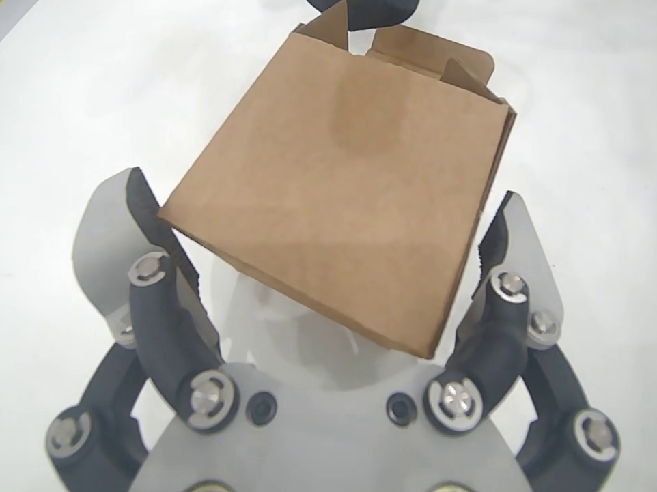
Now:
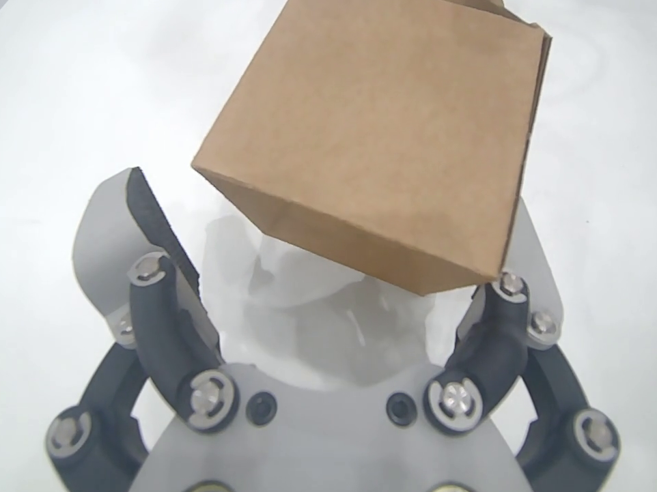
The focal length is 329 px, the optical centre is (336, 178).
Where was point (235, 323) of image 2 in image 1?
hidden
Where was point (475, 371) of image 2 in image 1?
on the gripper
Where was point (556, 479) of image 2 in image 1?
on the gripper
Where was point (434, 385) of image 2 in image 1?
on the gripper
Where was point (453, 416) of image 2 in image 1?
on the gripper
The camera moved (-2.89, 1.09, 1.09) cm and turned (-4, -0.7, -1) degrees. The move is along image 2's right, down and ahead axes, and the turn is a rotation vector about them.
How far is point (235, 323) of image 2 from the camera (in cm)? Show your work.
In image 1: hidden, so can't triangulate
Estimated depth ≈ 14.4 cm
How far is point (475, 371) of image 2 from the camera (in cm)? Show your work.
In image 1: it moves with the camera, so can't triangulate
Estimated depth ≈ 6.5 cm
